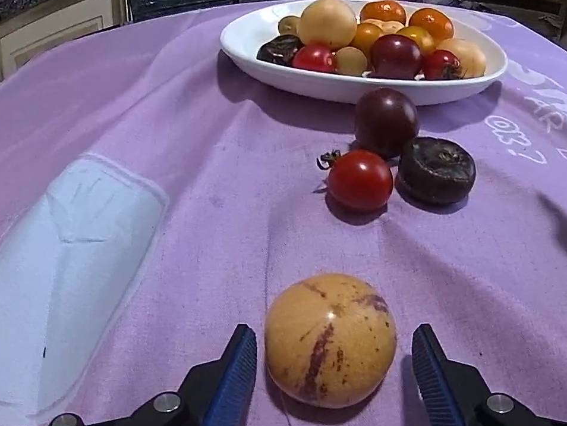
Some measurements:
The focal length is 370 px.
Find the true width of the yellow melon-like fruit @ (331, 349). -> 4.1 centimeters
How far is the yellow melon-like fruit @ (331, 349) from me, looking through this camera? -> 9.8 centimeters
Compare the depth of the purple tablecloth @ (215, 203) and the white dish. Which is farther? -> the white dish
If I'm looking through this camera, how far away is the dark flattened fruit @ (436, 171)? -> 17.3 centimeters
